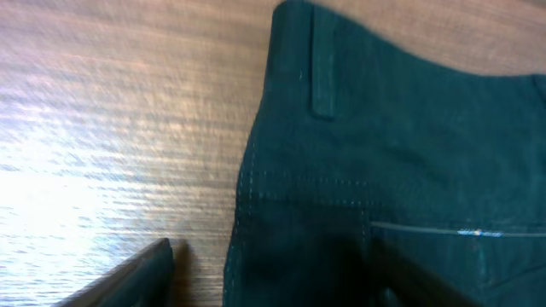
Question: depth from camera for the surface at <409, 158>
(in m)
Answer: approx. 0.139 m

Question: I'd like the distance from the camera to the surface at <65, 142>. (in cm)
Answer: approx. 10.7 cm

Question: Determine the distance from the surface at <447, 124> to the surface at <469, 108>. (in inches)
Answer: approx. 0.9 in

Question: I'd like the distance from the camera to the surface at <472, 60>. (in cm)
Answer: approx. 18.0 cm

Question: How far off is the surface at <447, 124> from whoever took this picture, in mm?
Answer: approx. 152 mm

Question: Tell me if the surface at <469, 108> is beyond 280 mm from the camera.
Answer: no

